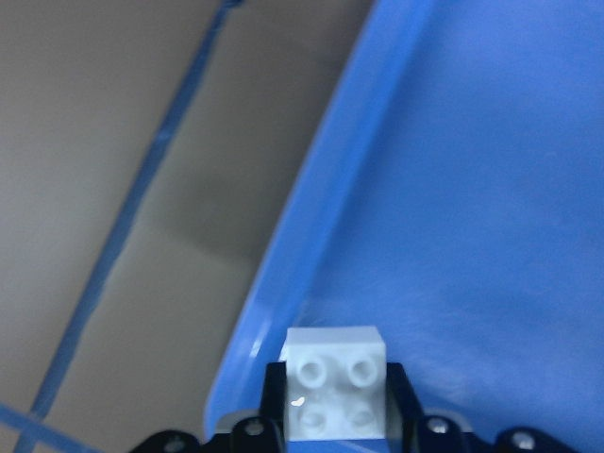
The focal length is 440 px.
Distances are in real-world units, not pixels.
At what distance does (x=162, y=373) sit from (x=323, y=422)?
0.128m

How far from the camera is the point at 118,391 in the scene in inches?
9.25

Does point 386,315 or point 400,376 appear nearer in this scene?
point 400,376

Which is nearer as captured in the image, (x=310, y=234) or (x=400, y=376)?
(x=400, y=376)

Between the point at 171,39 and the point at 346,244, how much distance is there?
0.139 meters

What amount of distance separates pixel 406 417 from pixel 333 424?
0.026 meters

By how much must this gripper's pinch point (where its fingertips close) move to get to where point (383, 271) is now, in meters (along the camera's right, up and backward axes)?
(0.028, 0.035, -0.065)

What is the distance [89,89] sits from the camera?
22.8 centimetres

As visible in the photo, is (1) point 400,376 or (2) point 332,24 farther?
(2) point 332,24

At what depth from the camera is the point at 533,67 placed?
0.219 m

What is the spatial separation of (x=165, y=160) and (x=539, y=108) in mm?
193

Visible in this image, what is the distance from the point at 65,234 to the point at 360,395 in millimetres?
180

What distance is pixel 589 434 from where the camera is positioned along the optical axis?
0.743 feet

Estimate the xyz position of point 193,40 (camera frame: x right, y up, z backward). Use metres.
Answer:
(-0.058, 0.096, -0.224)

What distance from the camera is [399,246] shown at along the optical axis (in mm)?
224

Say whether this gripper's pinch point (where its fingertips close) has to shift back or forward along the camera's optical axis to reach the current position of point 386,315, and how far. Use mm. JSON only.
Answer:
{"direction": "forward", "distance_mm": 66}

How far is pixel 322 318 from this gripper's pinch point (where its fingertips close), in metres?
0.067

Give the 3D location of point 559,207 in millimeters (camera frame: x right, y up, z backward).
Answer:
(128, 9, -221)

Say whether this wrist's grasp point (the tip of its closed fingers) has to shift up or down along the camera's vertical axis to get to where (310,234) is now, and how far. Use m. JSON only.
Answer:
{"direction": "up", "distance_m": 0.054}

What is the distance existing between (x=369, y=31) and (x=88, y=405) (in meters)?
0.240

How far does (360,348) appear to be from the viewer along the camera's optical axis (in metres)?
0.139

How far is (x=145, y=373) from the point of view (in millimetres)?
234

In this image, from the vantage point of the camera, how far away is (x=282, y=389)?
5.39 inches

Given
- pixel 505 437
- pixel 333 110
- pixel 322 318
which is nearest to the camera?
pixel 505 437

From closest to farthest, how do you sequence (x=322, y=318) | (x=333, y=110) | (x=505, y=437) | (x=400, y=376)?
(x=505, y=437) → (x=400, y=376) → (x=333, y=110) → (x=322, y=318)

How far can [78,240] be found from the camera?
23.2 cm

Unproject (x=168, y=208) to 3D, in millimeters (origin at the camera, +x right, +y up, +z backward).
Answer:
(-72, 9, -229)
